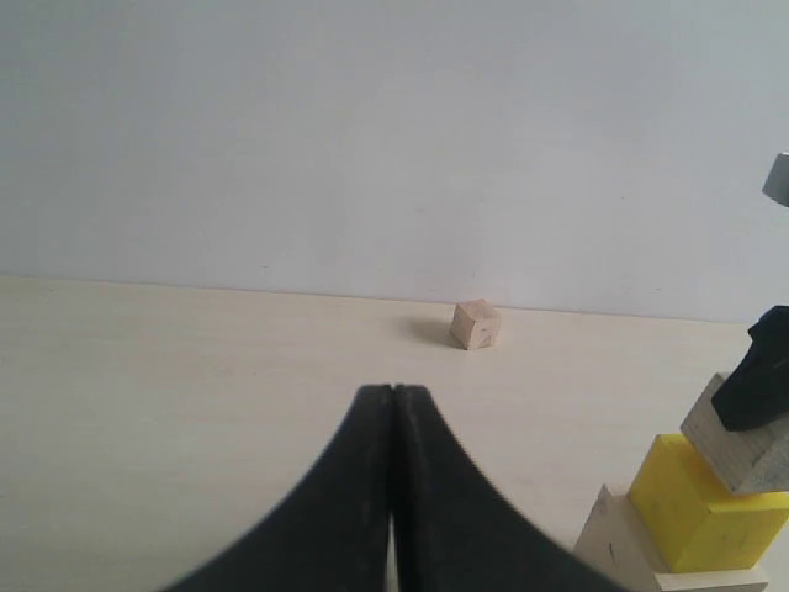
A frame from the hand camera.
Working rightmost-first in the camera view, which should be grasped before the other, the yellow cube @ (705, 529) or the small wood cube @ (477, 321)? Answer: The yellow cube.
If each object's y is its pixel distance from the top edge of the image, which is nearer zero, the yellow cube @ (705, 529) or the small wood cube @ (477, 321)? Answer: The small wood cube.
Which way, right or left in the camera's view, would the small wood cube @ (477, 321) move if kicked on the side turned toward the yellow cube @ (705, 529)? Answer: Left.
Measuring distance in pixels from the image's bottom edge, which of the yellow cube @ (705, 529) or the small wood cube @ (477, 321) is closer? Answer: The yellow cube.
